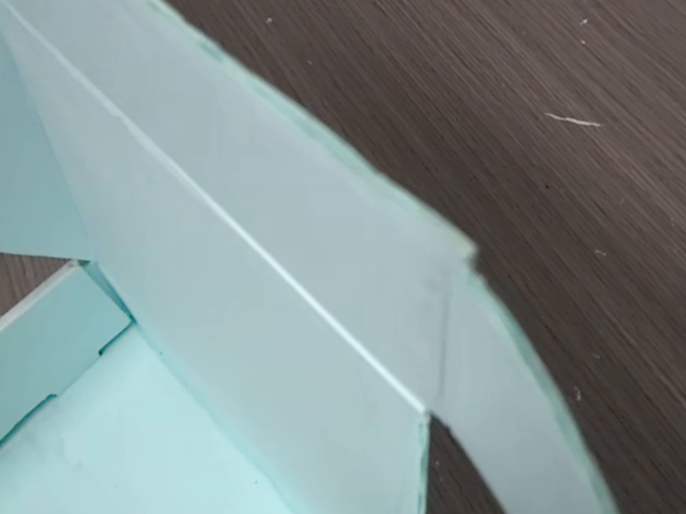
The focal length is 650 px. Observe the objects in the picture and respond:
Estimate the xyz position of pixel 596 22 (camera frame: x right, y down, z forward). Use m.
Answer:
(0.121, -0.105, 0.292)

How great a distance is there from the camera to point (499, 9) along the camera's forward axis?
0.306 meters

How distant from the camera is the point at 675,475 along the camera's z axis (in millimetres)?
203

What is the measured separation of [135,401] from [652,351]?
0.185 meters

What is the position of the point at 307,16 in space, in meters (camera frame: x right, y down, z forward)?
(-0.017, -0.115, 0.327)

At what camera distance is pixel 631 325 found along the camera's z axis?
227 mm

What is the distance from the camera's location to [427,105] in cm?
28.8

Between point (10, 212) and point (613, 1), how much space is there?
0.875 feet

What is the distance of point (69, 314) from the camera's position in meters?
0.238

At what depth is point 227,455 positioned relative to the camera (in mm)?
234

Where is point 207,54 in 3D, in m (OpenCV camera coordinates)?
(-0.017, -0.025, 0.087)

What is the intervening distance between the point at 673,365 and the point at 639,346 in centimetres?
1.3

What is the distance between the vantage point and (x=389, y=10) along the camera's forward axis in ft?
1.046

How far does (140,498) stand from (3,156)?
0.114 metres

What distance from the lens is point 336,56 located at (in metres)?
0.311

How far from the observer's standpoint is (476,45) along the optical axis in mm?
299

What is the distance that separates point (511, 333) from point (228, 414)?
15.4 cm
